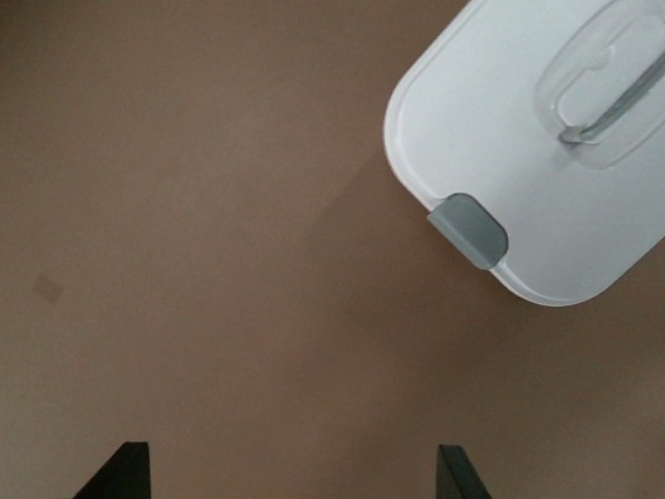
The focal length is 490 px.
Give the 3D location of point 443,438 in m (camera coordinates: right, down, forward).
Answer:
(0.124, 0.211, 0.536)

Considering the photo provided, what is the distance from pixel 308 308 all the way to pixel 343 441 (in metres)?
0.161

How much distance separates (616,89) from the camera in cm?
35.8

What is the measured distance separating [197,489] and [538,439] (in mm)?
392

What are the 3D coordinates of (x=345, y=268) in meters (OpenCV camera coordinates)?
(0.013, 0.020, 0.500)

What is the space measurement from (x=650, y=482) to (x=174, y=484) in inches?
21.67

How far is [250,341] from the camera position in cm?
51.1

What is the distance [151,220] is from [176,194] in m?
0.037

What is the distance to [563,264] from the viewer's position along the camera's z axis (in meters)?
0.375

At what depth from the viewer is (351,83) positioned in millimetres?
468

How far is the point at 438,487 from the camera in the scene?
0.147 meters

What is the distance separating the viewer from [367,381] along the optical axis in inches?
20.58

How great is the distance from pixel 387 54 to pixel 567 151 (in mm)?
192

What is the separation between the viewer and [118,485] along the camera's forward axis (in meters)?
0.124

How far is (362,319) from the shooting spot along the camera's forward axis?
1.673 ft

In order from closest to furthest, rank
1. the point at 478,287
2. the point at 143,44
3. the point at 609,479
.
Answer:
1. the point at 143,44
2. the point at 478,287
3. the point at 609,479

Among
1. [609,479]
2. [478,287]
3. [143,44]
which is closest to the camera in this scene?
[143,44]

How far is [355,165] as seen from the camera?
48.1 centimetres

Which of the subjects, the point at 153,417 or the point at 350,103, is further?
the point at 153,417

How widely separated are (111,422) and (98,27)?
1.328 ft

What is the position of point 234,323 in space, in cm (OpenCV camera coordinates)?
(-10.3, 7.8, 50.7)

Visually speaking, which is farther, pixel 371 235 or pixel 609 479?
pixel 609 479

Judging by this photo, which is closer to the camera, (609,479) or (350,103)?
(350,103)
